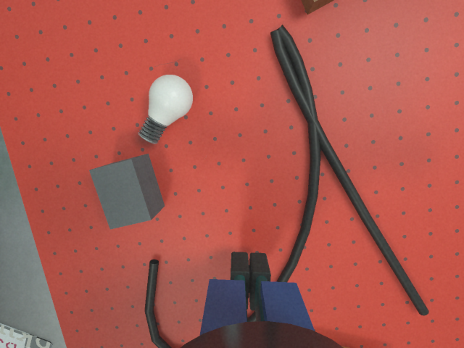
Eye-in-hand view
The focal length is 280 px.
Where's the bulb near (165, 106) relative to the claw, left or right? Answer: Compared with the jaws, the bulb near (165, 106) is off to the left.
gripper cam: up or down to line up with the spot at pixel (418, 326)? Answer: Aiming the end effector at the spot at pixel (418, 326) requires, in the camera image, a move down.
In camera terms, does the TCP go up or down to point at the block near (127, 191)? Answer: In the wrist camera image, pointing straight at the block near (127, 191) requires the gripper to move up.
Up or down, and how much, to bring the fingers in line with the spot at pixel (254, 101) in the wrist camera picture? Round it. Answer: To bring the jaws onto the spot at pixel (254, 101) vertically in the wrist view, the gripper should travel 9 cm up.
how far sideways is the block near (127, 191) from the tool tip
Round it. Answer: The off-center distance of the block near (127, 191) from the gripper centerline is 6 cm to the left.
